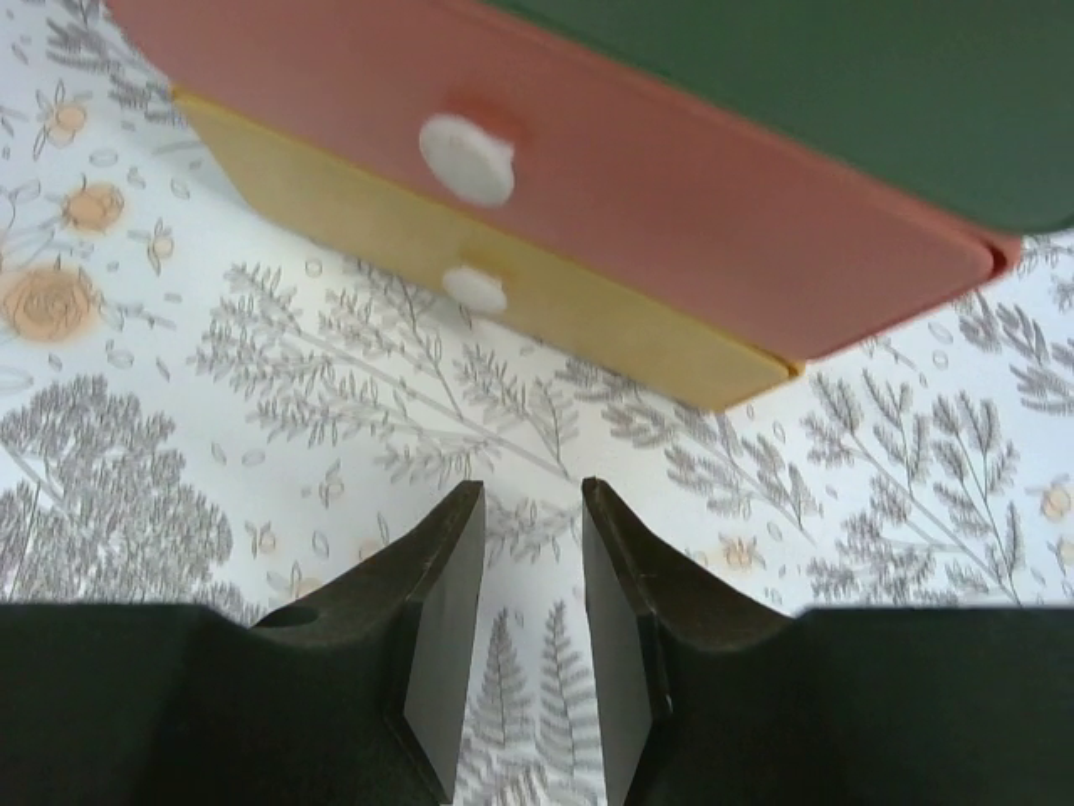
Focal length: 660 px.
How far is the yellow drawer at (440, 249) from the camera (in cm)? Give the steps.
True size ≈ 18.4 cm
Edge pixels: (208, 147), (762, 392)
Apparent size = √((762 − 208)² + (392 − 147)²) = 606 px
Depth = focal length × true size ÷ apparent size = 660 × 18.4 ÷ 606 = 20.0 cm
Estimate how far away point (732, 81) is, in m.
0.105
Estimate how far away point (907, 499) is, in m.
0.247
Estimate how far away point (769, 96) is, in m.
0.105
